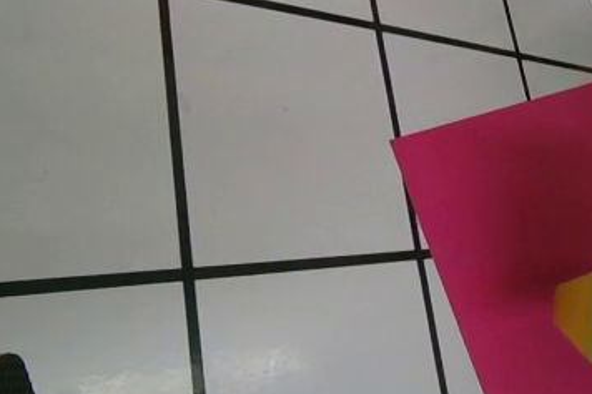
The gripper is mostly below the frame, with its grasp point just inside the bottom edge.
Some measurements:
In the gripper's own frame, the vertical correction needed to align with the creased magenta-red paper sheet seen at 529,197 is 0.091 m down.
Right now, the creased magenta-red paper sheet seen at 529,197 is 0.243 m from the gripper tips.
